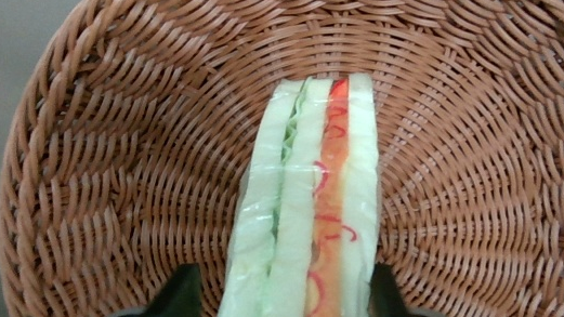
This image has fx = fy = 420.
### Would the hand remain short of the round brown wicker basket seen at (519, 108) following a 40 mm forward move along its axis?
Yes.

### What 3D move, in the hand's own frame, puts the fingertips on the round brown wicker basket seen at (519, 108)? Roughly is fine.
11 cm to the right, 6 cm up, 6 cm forward.

